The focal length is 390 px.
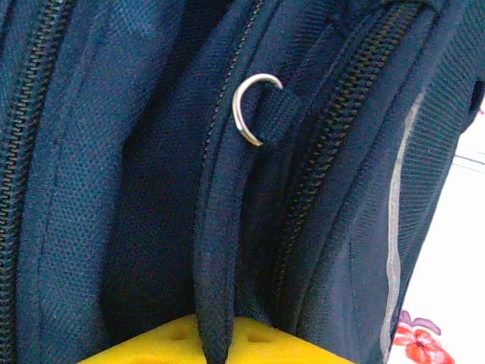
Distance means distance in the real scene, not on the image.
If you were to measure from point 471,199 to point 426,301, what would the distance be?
21.6 centimetres

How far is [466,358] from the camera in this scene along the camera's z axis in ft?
2.300

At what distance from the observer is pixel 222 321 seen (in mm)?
74

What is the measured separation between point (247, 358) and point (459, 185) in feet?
2.794

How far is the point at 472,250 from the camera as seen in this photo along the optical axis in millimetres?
757

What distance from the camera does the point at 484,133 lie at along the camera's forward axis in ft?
2.334

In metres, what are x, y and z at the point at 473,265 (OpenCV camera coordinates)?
(0.424, 0.154, 0.748)

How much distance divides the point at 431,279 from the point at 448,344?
0.379 ft

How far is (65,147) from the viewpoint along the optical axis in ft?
0.273

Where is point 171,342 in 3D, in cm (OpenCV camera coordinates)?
(-1.4, 3.1, 7.5)

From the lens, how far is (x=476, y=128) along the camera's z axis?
710 millimetres

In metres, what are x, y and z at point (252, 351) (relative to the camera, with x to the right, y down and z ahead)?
(0.002, 0.032, 0.073)

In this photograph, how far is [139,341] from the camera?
7.4 centimetres

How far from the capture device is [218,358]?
74 millimetres

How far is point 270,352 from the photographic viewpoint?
0.238 feet
